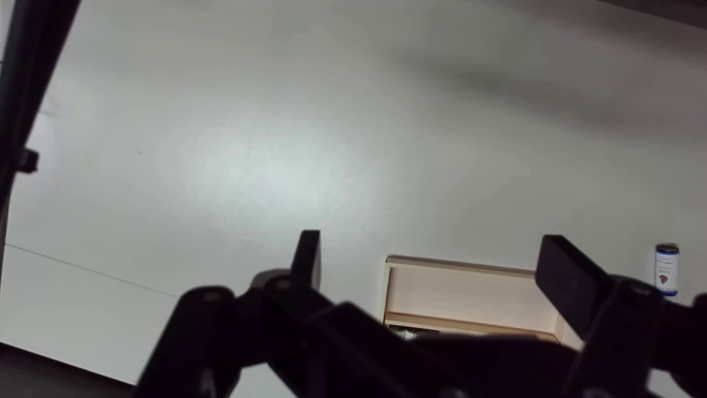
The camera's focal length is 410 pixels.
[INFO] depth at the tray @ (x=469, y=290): 22.8 in
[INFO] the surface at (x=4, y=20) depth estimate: 22.2 in
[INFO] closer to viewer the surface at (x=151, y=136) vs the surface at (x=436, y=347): the surface at (x=436, y=347)
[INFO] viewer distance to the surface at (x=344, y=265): 23.4 in
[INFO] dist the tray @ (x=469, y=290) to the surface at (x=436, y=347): 20.4 in
